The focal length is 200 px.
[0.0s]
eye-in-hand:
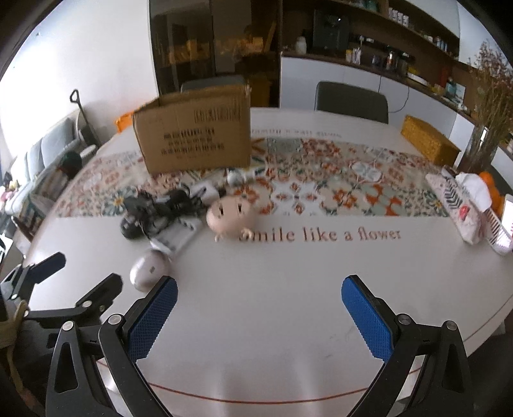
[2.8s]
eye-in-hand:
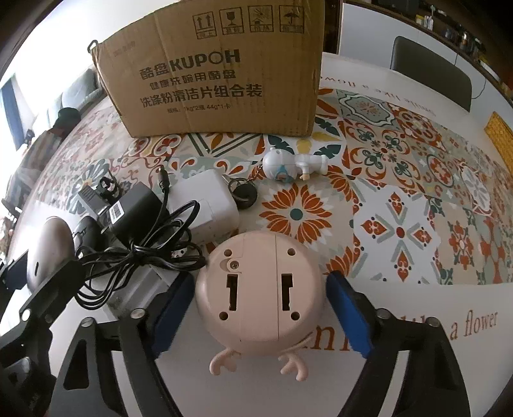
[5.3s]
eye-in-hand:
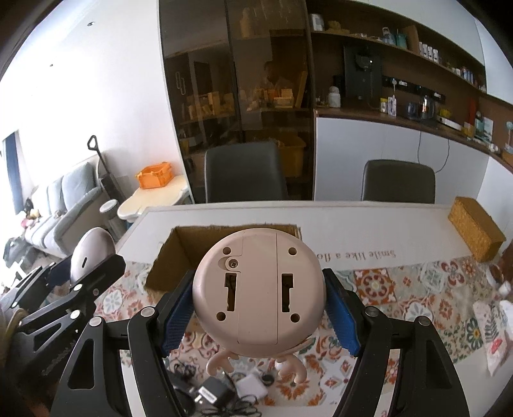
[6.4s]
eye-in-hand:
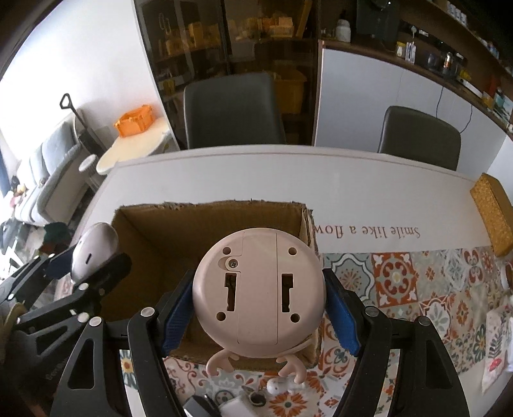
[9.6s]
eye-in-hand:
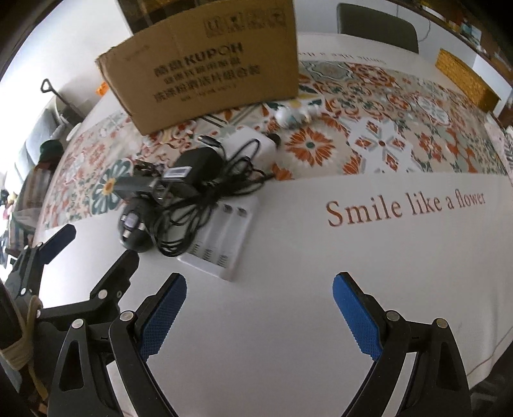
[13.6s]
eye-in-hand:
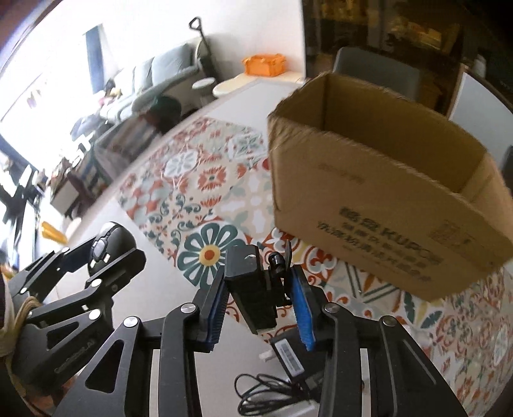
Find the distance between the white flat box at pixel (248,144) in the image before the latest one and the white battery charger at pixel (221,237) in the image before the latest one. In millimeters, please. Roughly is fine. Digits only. 81
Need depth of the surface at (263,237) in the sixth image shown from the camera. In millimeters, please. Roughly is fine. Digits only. 245
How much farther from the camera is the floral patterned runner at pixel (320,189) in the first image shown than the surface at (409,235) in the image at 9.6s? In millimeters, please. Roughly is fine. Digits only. 206
